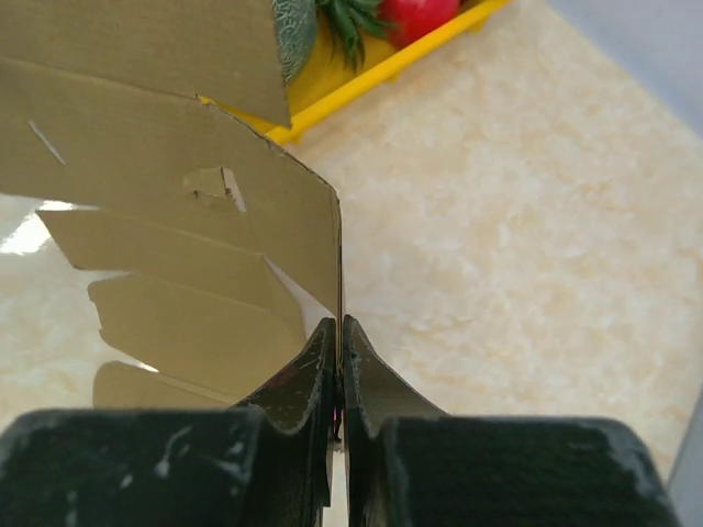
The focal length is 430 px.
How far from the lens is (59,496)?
3.0 centimetres

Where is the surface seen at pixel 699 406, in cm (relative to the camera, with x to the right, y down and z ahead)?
(39.3, 15.8, 48.1)

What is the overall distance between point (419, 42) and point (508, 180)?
0.173 meters

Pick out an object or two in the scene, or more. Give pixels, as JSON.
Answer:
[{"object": "sheet", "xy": [166, 198]}]

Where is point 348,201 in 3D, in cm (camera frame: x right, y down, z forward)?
(-0.3, -6.4, 42.0)

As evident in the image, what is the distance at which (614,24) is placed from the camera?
51.0cm

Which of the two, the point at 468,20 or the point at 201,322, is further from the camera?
the point at 468,20

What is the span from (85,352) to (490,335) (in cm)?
36.6

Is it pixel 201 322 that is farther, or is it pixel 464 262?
pixel 464 262

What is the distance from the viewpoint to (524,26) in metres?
0.508

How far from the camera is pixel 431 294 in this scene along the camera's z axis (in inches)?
16.71

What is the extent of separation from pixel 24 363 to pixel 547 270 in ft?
1.607

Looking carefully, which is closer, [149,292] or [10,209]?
[149,292]

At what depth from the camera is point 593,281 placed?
1.553 ft

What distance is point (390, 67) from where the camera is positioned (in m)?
0.384

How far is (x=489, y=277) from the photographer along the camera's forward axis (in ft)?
1.453

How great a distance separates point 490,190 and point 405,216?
0.104 m

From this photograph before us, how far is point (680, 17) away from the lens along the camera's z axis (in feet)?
1.538
